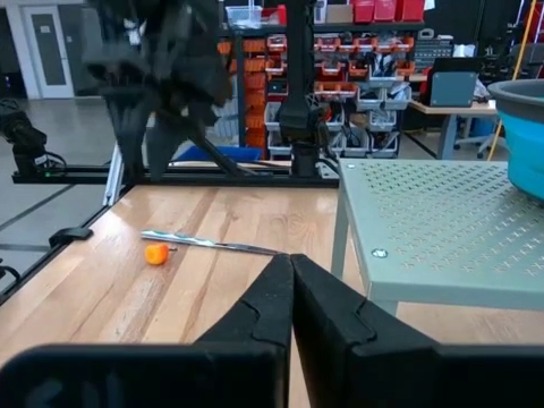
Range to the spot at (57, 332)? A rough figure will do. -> Roughly 36 cm from the viewpoint.
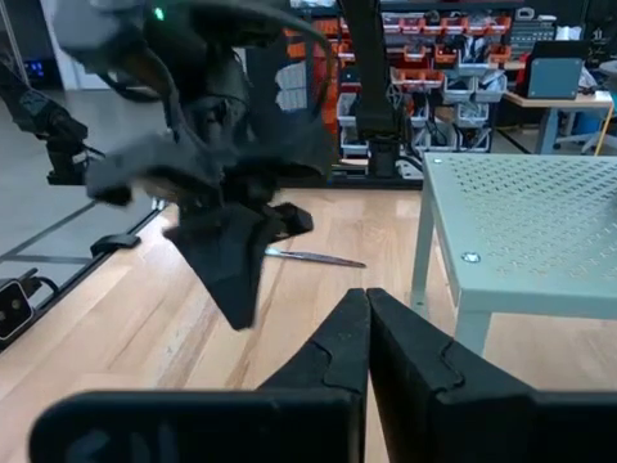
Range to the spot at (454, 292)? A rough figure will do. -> Roughly 20 cm from the viewpoint.
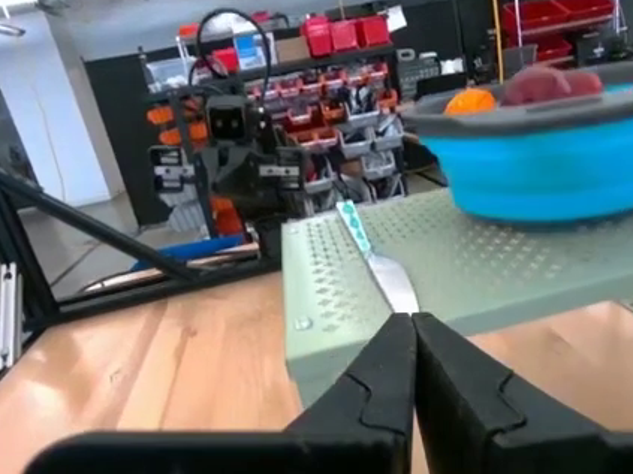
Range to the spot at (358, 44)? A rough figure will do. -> Roughly 226 cm from the viewpoint.
